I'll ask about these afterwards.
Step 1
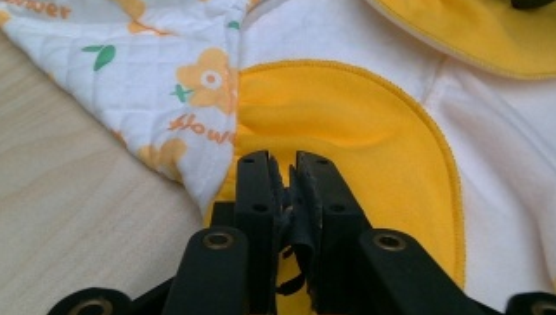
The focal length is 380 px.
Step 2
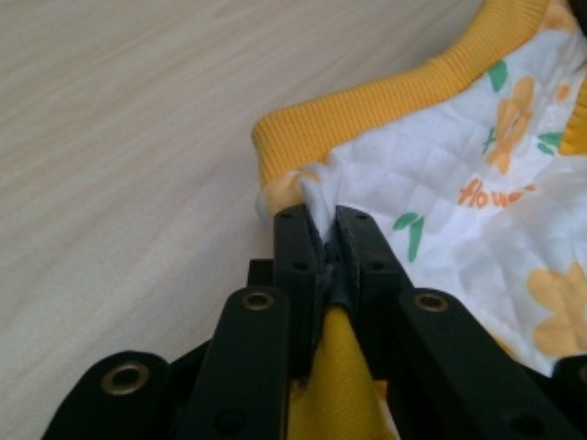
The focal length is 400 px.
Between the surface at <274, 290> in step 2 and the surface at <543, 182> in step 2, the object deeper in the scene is the surface at <543, 182> in step 2.
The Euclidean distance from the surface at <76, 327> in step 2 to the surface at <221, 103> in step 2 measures 100mm.
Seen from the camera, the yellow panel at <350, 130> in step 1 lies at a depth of 124mm.
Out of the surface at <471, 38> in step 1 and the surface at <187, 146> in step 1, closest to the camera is the surface at <187, 146> in step 1.
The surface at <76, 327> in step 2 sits 125mm from the camera.
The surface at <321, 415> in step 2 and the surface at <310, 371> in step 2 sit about 9mm from each other.
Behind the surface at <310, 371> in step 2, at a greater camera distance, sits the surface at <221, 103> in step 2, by 87mm.
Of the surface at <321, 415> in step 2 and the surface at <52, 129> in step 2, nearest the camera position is the surface at <321, 415> in step 2.
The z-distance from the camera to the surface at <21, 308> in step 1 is 100mm.
